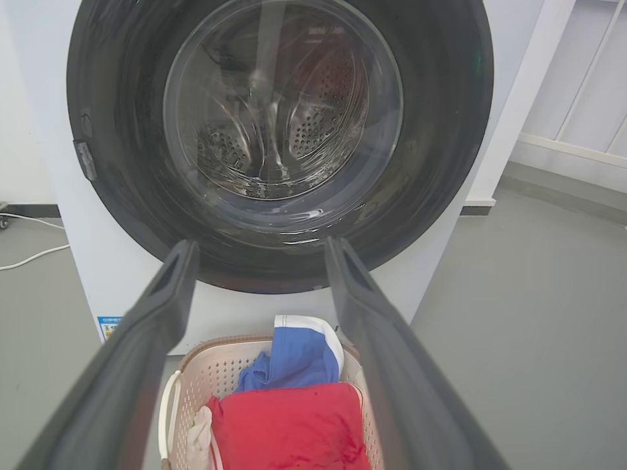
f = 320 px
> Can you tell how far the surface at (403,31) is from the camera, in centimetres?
35.4
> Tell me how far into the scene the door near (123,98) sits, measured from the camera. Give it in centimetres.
33.4
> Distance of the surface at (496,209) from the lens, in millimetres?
1459
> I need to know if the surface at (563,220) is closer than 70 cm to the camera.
no
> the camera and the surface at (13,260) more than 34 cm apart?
yes
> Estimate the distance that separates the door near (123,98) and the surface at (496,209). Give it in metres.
1.497
